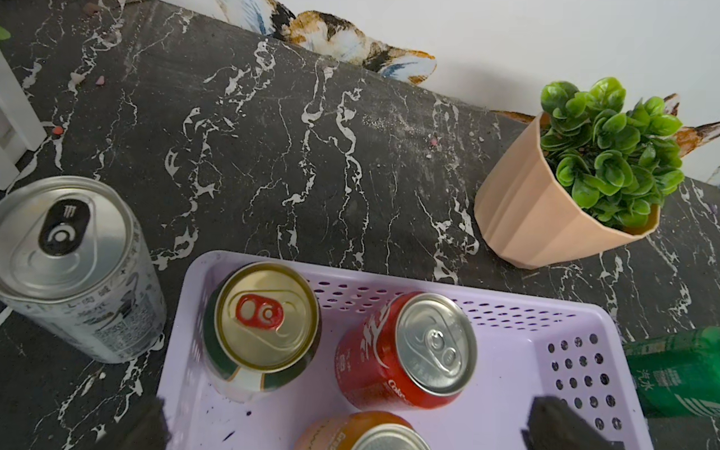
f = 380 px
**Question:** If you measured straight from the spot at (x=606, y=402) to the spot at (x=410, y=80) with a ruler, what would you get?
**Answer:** 40.4 centimeters

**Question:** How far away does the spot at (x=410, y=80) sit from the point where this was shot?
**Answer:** 51.9 centimeters

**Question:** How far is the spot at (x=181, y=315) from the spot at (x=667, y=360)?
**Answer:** 40.5 centimeters

